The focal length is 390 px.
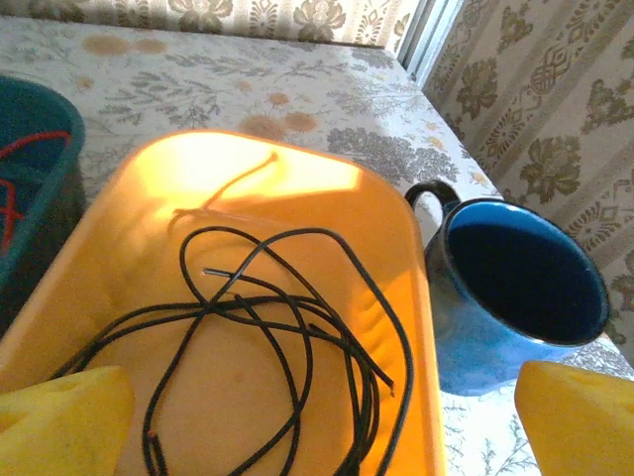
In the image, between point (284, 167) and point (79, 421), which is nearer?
point (79, 421)

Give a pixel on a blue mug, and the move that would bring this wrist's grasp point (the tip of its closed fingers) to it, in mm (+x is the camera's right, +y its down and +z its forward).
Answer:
(520, 288), offset (123, -4, 145)

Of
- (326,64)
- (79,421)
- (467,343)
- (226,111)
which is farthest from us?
(326,64)

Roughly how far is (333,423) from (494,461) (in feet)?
0.31

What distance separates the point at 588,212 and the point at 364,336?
266 mm

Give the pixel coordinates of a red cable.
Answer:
(11, 209)

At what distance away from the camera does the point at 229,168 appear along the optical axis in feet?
0.80

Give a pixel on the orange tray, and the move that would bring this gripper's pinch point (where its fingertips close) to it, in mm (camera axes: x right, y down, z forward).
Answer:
[298, 174], offset (-14, -75, 148)

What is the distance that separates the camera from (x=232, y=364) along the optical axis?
207 mm

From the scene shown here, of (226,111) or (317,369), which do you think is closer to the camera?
(317,369)

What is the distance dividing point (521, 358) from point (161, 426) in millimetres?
170

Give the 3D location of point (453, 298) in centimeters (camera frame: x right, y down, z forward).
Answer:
(6.2, 2.9, 18.0)

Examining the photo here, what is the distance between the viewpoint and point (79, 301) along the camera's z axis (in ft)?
0.56

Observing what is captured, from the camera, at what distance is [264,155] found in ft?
0.78

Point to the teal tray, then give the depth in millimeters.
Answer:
[40,126], 219 millimeters

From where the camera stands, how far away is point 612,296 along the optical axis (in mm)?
340

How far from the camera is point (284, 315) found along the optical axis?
0.23 m

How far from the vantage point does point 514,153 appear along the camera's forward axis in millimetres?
423

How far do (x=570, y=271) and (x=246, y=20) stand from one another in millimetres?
425

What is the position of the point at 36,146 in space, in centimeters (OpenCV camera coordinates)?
(-17.0, -5.5, 22.9)

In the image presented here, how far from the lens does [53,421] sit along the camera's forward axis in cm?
6.8
